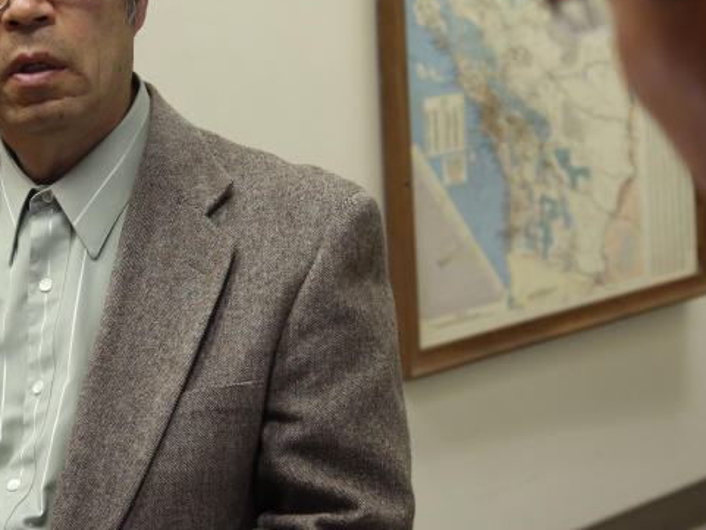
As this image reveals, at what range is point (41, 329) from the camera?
1913 mm

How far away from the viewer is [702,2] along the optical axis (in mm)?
753

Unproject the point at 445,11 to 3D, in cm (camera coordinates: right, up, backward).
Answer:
(19, 52, -328)

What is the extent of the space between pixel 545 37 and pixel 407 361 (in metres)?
0.79

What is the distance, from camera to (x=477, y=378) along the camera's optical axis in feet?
11.4

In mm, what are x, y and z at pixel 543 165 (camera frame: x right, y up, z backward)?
(419, 219, -3548)

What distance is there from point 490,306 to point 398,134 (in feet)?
1.51

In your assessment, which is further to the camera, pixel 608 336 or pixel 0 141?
pixel 608 336

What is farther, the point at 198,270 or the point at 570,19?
the point at 198,270

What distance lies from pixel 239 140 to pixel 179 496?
132 centimetres

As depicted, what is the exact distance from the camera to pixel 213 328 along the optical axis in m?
1.82

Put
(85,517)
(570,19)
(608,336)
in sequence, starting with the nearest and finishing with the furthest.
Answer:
(570,19) → (85,517) → (608,336)

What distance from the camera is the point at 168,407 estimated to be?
1774 mm

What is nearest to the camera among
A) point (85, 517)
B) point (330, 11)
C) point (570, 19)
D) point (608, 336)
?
point (570, 19)

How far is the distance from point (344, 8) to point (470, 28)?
1.01 ft

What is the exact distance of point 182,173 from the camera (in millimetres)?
1934

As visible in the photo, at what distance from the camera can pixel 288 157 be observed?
306 cm

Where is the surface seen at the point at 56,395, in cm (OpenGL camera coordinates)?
(-34, -15, -187)

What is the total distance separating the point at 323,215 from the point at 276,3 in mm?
1278

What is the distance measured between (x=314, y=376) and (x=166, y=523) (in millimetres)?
226

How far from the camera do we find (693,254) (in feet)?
12.9

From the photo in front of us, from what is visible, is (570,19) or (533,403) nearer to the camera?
(570,19)

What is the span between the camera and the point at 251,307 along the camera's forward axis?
1808mm
